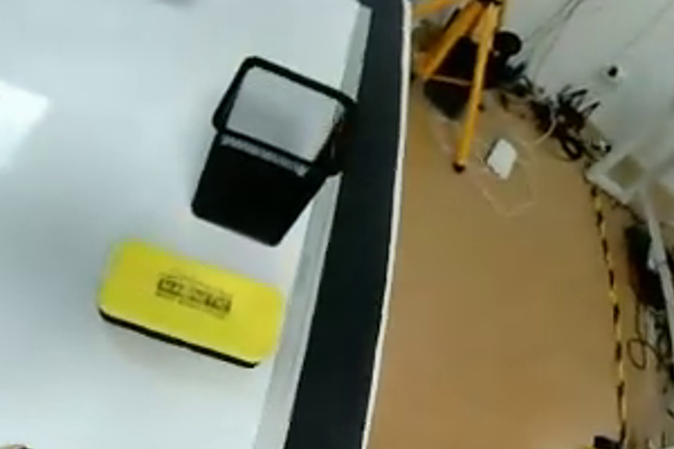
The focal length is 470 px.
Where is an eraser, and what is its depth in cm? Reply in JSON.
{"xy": [192, 301], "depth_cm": 27.6}
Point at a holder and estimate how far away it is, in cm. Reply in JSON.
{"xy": [270, 151], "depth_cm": 26.1}
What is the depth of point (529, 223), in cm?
178.2
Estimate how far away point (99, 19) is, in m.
0.398
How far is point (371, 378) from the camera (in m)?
0.334
